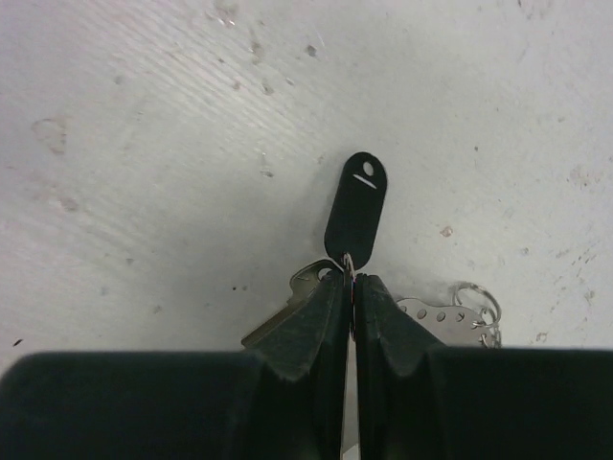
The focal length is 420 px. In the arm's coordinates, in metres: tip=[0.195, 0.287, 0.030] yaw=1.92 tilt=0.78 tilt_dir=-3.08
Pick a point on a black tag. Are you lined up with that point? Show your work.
Black tag: pixel (350, 234)
Where the gripper would land, going straight down: (351, 280)
Error right in the picture ≈ 0.005 m
Error up in the picture ≈ 0.013 m
Picture right, in the arm's axes = (cos(yaw), sin(yaw)) = (cos(1.92), sin(1.92)) = (-0.342, 0.940)
Picture up, in the arm's axes = (-sin(yaw), cos(yaw)) = (-0.940, -0.342)
Move = error right × picture right + error up × picture up = 0.005 × (-0.342, 0.940) + 0.013 × (-0.940, -0.342) = (-0.014, 0.000) m
New position = tip + move = (0.195, 0.287) + (-0.014, 0.000) = (0.181, 0.287) m
Length of the move = √((-0.014)² + 0.000²) = 0.014 m
Lined up (within 0.02 m)? 0.014 < 0.02, so yes
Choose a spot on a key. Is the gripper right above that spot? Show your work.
Key: pixel (305, 280)
Where the gripper would land, going straight down: (351, 280)
Error right in the picture ≈ -0.014 m
Error up in the picture ≈ -0.006 m
Picture right, in the arm's axes = (cos(yaw), sin(yaw)) = (cos(1.92), sin(1.92)) = (-0.342, 0.940)
Picture up, in the arm's axes = (-sin(yaw), cos(yaw)) = (-0.940, -0.342)
Move = error right × picture right + error up × picture up = -0.014 × (-0.342, 0.940) + (-0.006) × (-0.940, -0.342) = (0.010, -0.011) m
New position = tip + move = (0.195, 0.287) + (0.010, -0.011) = (0.205, 0.276) m
Length of the move = √(0.010² + (-0.011)²) = 0.015 m
Lined up (within 0.02 m)? 0.015 < 0.02, so yes
